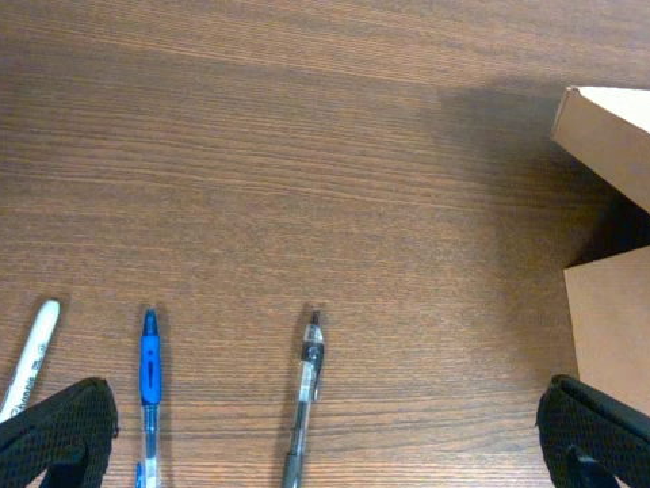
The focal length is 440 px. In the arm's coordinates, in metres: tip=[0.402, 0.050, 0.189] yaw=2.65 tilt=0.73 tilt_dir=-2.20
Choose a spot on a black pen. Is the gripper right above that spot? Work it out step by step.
Black pen: pixel (308, 387)
Spot straight below the gripper: (293, 375)
Offset right in the picture ≈ 0.009 m
Offset up in the picture ≈ -0.006 m
Picture right, in the arm's axes = (cos(yaw), sin(yaw)) = (cos(2.65), sin(2.65)) = (-0.882, 0.472)
Picture up, in the arm's axes = (-sin(yaw), cos(yaw)) = (-0.472, -0.882)
Move = offset right · picture right + offset up · picture up = 0.009 · (-0.882, 0.472) + (-0.006) · (-0.472, -0.882) = (-0.005, 0.010) m
Target = tip + move = (0.402, 0.050) + (-0.005, 0.010) = (0.397, 0.060) m
Distance to move = √((-0.005)² + 0.010²) = 0.011 m
Lined up (within 0.02 m)? 0.011 < 0.02, so yes
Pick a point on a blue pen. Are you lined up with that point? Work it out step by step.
Blue pen: pixel (150, 395)
Spot straight below the gripper: (293, 375)
Offset right in the picture ≈ -0.084 m
Offset up in the picture ≈ -0.012 m
Picture right, in the arm's axes = (cos(yaw), sin(yaw)) = (cos(2.65), sin(2.65)) = (-0.882, 0.472)
Picture up, in the arm's axes = (-sin(yaw), cos(yaw)) = (-0.472, -0.882)
Move = offset right · picture right + offset up · picture up = -0.084 · (-0.882, 0.472) + (-0.012) · (-0.472, -0.882) = (0.080, -0.029) m
Target = tip + move = (0.402, 0.050) + (0.080, -0.029) = (0.482, 0.021) m
Distance to move = √(0.080² + (-0.029)²) = 0.085 m
Lined up (within 0.02 m)? 0.085 ≥ 0.02, so no
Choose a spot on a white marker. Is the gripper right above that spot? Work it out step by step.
White marker: pixel (29, 380)
Spot straight below the gripper: (293, 375)
Offset right in the picture ≈ -0.154 m
Offset up in the picture ≈ -0.004 m
Picture right, in the arm's axes = (cos(yaw), sin(yaw)) = (cos(2.65), sin(2.65)) = (-0.882, 0.472)
Picture up, in the arm's axes = (-sin(yaw), cos(yaw)) = (-0.472, -0.882)
Move = offset right · picture right + offset up · picture up = -0.154 · (-0.882, 0.472) + (-0.004) · (-0.472, -0.882) = (0.138, -0.069) m
Target = tip + move = (0.402, 0.050) + (0.138, -0.069) = (0.540, -0.019) m
Distance to move = √(0.138² + (-0.069)²) = 0.154 m
Lined up (within 0.02 m)? 0.154 ≥ 0.02, so no
